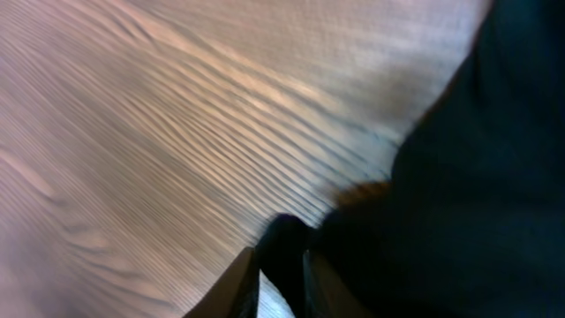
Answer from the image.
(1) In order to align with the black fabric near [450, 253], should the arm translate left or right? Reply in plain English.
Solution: Relative to the end effector, the black fabric near [450, 253] falls on the right.
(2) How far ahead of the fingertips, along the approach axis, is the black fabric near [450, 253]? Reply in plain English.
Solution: Along the gripper's pointing direction, the black fabric near [450, 253] lies ahead of the fingertips by 0.6 in.
